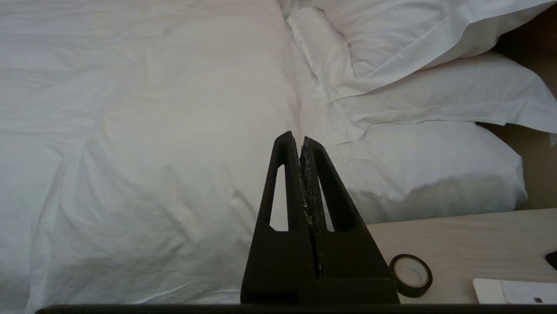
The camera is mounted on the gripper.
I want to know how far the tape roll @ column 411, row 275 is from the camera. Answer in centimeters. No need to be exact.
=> Around 39 centimeters.
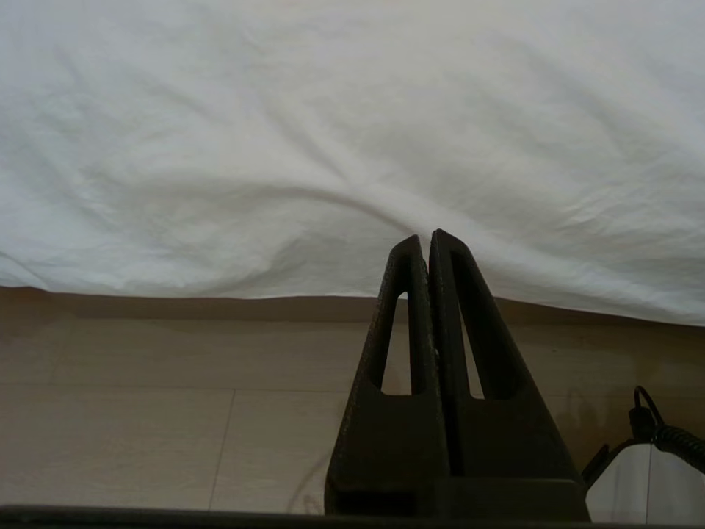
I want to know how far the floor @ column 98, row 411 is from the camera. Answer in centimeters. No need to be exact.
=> Around 81 centimeters.
